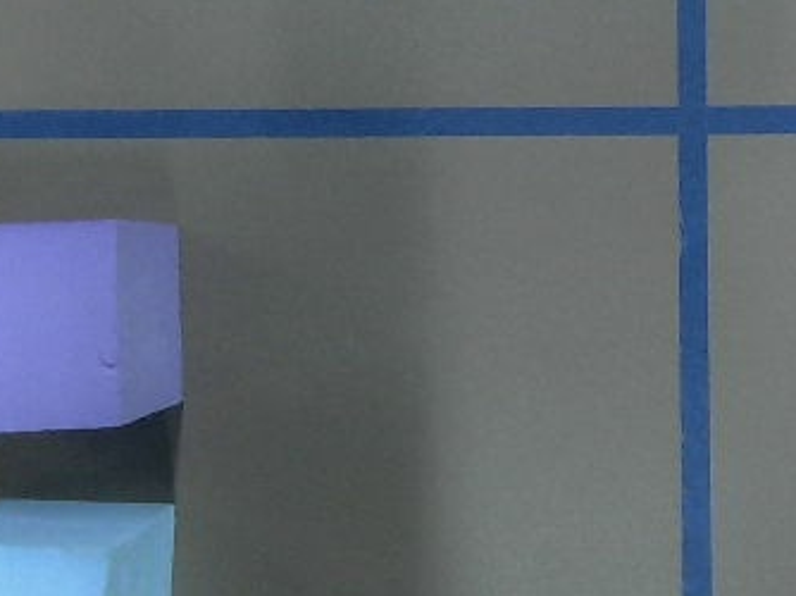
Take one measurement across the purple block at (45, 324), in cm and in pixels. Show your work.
Actual size ≈ 5.9 cm
Endpoints: (45, 225), (45, 430)
Apparent size = 430 - 225 = 205 px
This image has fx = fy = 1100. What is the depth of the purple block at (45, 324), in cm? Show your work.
Depth = focal length · actual size / apparent size = 1100 · 5.9 / 205 = 31.7 cm
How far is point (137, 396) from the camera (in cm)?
33.2
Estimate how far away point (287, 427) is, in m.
0.378
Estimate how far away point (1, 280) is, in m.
0.321
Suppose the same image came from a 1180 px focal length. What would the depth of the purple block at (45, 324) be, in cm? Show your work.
Depth = focal length · actual size / apparent size = 1180 · 5.9 / 205 = 34.0 cm
